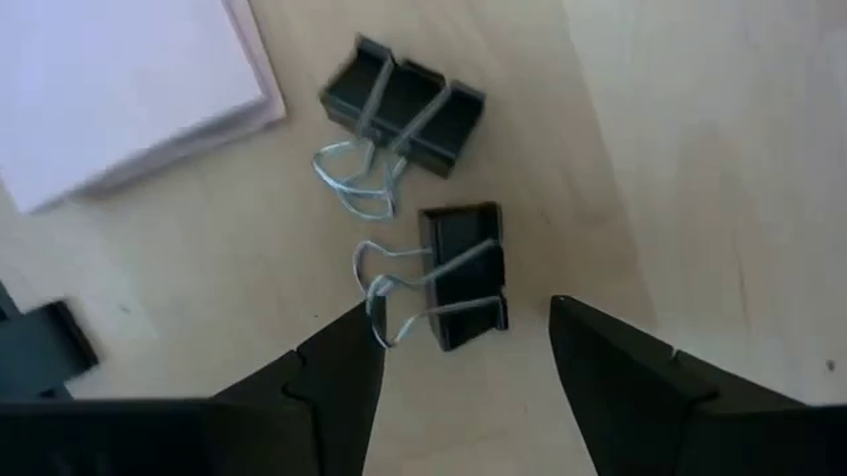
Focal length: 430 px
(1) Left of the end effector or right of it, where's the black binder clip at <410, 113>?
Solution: Going by the photo, left.
